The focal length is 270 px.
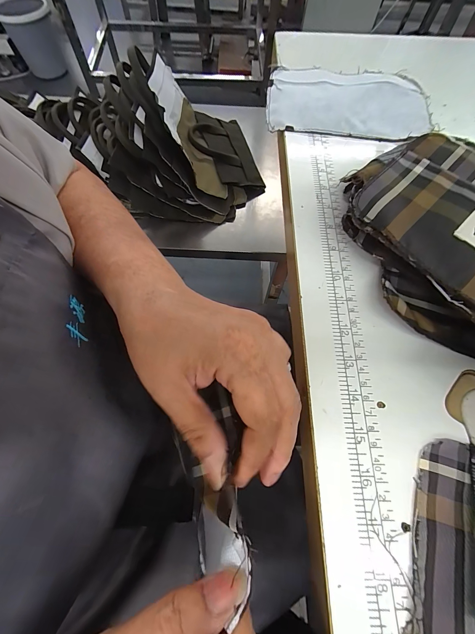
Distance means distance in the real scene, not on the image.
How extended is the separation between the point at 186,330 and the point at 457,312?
0.709ft

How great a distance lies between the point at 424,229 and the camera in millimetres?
203

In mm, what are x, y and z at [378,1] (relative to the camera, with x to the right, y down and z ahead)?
(772, -1730, 1490)

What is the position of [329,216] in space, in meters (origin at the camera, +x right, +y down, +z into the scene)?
(0.089, -0.097, 0.263)

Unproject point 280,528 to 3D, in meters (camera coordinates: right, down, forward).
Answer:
(0.045, 0.219, 0.281)

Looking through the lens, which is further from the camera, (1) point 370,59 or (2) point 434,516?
(1) point 370,59

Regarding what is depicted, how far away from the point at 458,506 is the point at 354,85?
44.2 cm

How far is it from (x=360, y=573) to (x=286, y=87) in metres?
0.475

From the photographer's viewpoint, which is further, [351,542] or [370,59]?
[370,59]

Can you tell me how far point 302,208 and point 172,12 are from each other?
2606mm

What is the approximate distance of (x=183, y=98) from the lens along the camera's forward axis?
62.2 cm

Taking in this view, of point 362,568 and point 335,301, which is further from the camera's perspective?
point 335,301

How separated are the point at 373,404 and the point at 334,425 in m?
0.033

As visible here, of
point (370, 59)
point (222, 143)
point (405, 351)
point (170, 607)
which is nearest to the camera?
point (170, 607)

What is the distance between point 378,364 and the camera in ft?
0.667

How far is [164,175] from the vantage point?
1.706 ft

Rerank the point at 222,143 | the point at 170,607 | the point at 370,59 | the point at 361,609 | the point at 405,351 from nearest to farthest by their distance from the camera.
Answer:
the point at 170,607, the point at 361,609, the point at 405,351, the point at 370,59, the point at 222,143

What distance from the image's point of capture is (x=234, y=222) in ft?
1.991

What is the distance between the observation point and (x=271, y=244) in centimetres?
58.4

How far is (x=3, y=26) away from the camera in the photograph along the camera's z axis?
1.446 metres

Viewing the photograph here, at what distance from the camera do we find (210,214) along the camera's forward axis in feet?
1.938

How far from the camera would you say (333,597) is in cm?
15.0

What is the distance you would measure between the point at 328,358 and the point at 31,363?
0.189 m
